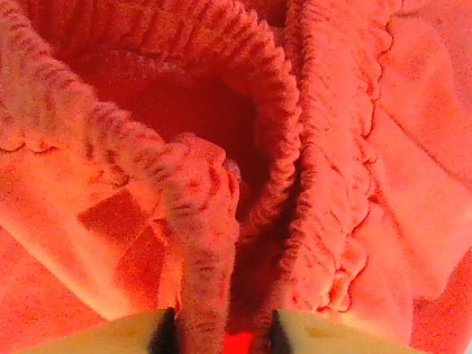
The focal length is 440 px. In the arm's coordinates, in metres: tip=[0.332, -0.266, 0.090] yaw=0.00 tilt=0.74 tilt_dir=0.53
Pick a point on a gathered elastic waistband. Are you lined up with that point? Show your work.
Gathered elastic waistband: at (196, 187)
Where the gripper would land if it went straight down: (222, 302)
Gap right in the image ≈ -0.015 m
Gap up in the image ≈ 0.029 m
Image right, in the arm's axes = (cos(yaw), sin(yaw)) = (cos(0.00), sin(0.00)) = (1.000, 0.000)
Image up, in the arm's axes = (-sin(yaw), cos(yaw)) = (0.000, 1.000)
Move = gap right × image right + gap up × image up = -0.015 × (1.000, 0.000) + 0.029 × (0.000, 1.000) = (-0.015, 0.029) m
New position = tip + move = (0.332, -0.266) + (-0.015, 0.029) = (0.317, -0.237) m
Distance to move = √((-0.015)² + 0.029²) = 0.033 m
Lined up (within 0.02 m)? 0.033 ≥ 0.02, so no
